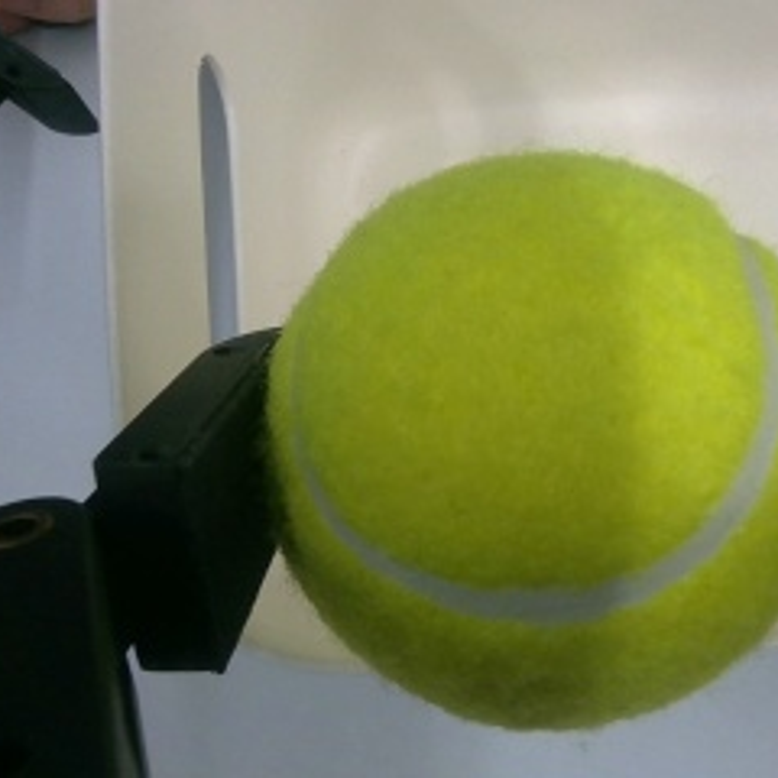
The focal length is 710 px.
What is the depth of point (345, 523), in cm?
7.2
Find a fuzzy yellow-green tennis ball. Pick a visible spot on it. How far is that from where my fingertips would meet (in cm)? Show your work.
Where the fingertips would meet: at (537, 429), depth ≈ 11.2 cm
Fuzzy yellow-green tennis ball: at (555, 413), depth ≈ 6.8 cm
Forward = object depth − fingertip depth = 6.8 − 11.2 = -4.4 cm
Right of the fingertips ≈ -0.2 cm
Down from the fingertips ≈ -0.4 cm
Straight-line distance = √(forward² + right² + down²) = √((-4.4)² + (-0.2)² + (-0.4)²) = 4.4 cm
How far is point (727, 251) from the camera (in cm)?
7.6
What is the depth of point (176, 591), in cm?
7.3
